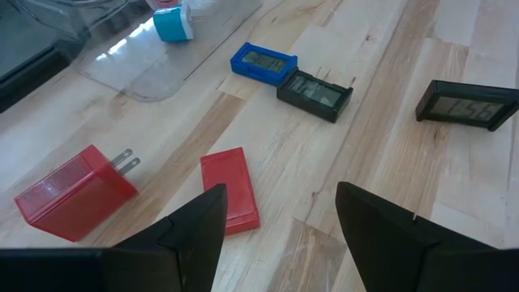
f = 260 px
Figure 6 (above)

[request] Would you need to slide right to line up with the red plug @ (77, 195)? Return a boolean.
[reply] False
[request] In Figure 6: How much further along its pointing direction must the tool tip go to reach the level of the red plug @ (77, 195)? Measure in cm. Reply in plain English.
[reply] The red plug @ (77, 195) is 5.2 centimetres ahead.
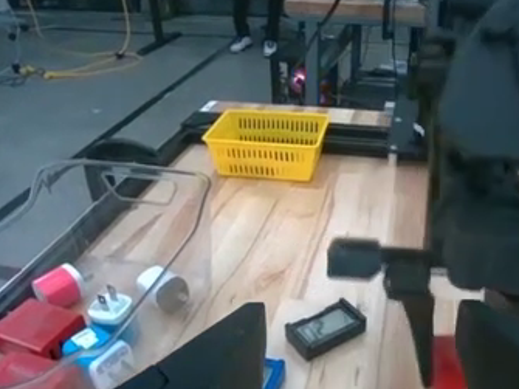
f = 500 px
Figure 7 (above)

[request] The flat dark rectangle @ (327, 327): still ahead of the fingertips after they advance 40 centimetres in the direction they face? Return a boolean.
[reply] False
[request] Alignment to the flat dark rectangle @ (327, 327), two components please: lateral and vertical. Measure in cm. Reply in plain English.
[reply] 0.7 centimetres left and 16.7 centimetres down in the gripper's own frame.
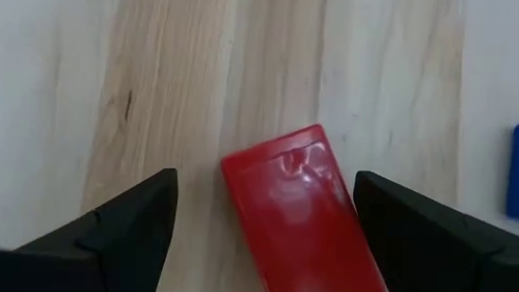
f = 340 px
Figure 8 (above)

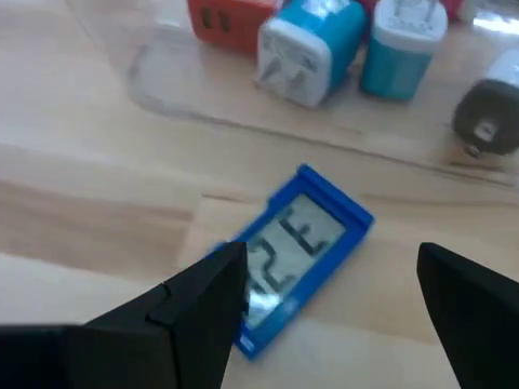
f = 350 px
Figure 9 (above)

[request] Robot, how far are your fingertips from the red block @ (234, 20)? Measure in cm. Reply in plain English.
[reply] It measures 12.3 centimetres.
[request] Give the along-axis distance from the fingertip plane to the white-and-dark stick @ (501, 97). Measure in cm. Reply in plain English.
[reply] 4.4 centimetres along the approach axis.
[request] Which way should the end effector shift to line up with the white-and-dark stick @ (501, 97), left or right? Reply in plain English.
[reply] Right, I think.
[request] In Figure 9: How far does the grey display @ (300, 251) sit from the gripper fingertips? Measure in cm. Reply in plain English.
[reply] That's about 1.7 centimetres.
